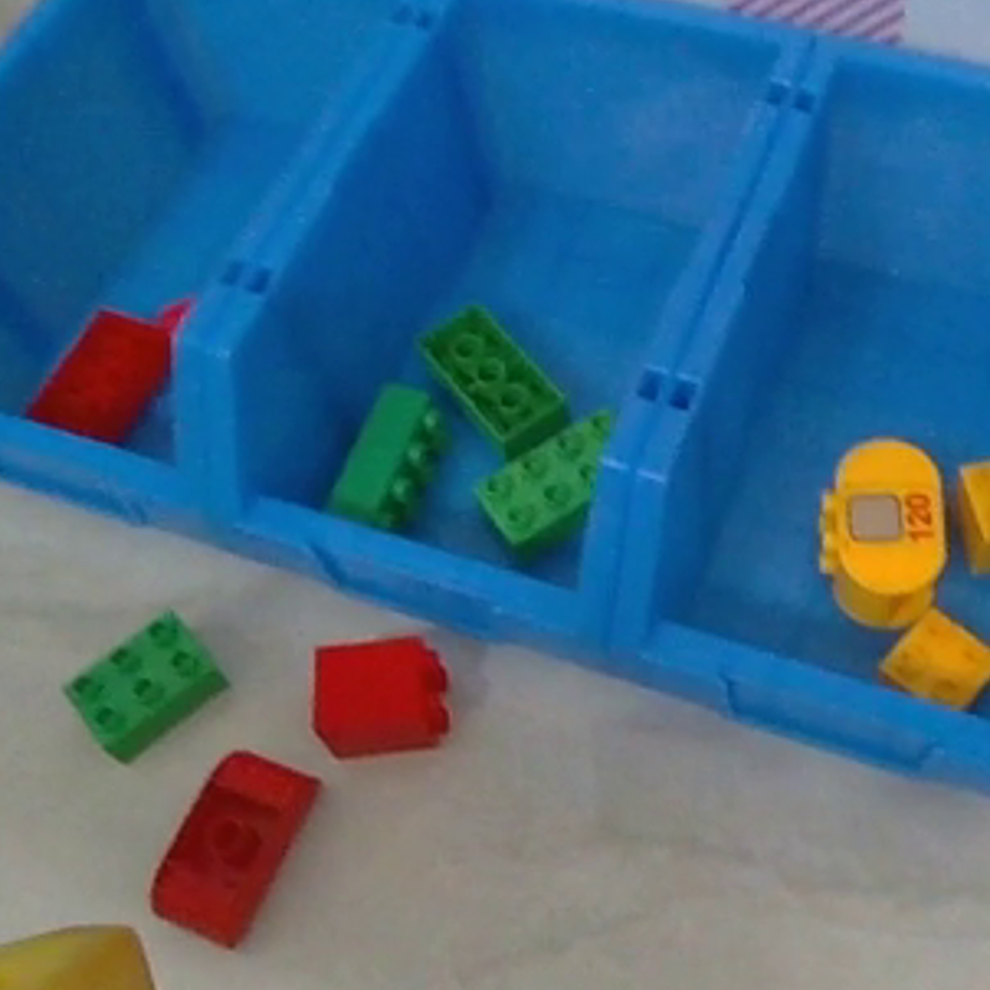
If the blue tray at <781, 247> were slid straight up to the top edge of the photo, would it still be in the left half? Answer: no
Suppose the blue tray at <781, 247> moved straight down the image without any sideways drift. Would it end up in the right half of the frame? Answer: yes
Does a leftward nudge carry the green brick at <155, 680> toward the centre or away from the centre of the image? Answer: away from the centre
